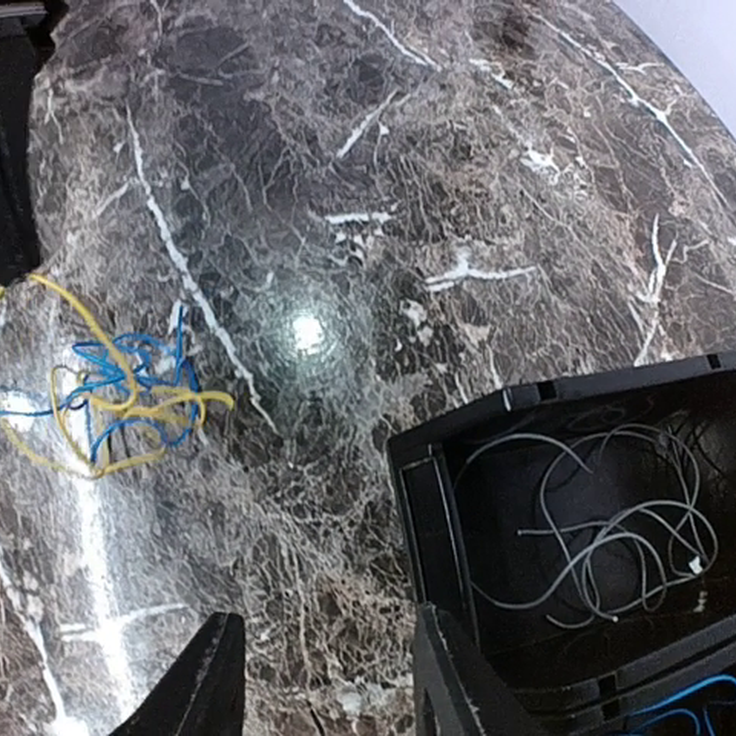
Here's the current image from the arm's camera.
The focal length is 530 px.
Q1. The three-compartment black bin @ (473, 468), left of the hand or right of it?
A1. right

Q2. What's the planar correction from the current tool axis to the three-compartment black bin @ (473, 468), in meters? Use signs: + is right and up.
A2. (0.070, -0.063)

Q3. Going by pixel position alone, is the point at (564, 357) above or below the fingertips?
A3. above

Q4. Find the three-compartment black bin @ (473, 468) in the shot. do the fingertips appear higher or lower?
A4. lower

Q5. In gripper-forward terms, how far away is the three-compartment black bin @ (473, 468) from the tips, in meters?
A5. 0.140

